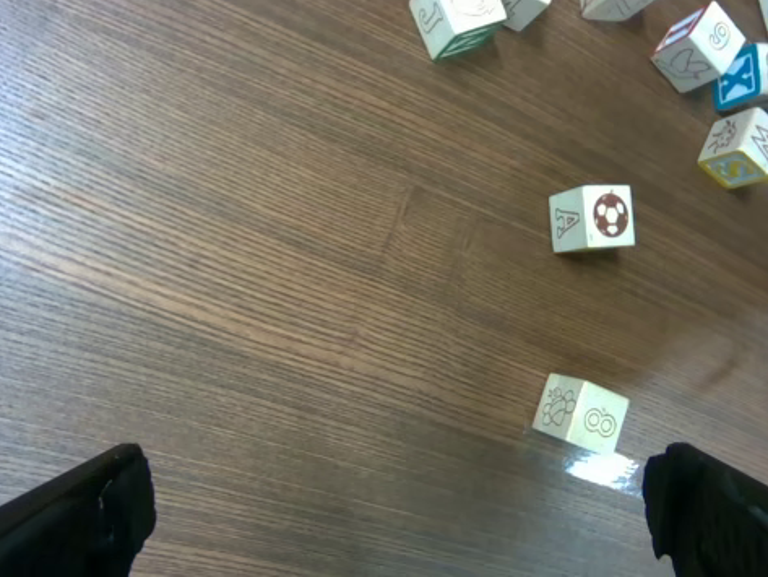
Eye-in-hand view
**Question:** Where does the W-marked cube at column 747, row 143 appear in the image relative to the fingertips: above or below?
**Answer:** above

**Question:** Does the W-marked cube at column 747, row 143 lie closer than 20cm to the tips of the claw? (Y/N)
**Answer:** N

